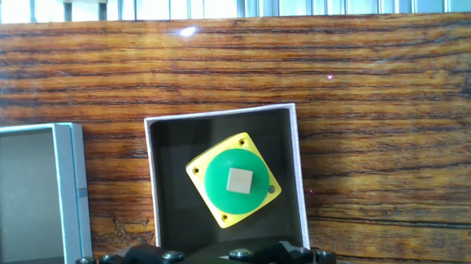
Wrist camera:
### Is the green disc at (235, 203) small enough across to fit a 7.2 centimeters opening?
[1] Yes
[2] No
1

